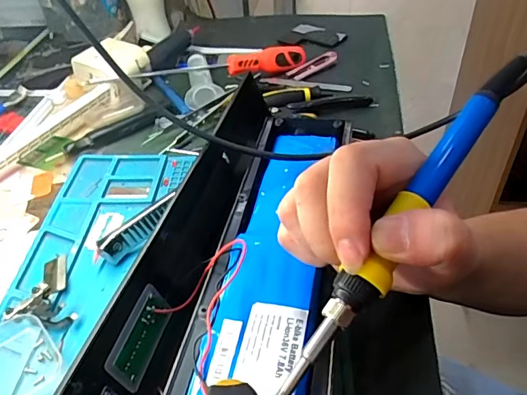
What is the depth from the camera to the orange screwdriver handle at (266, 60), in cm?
56.1
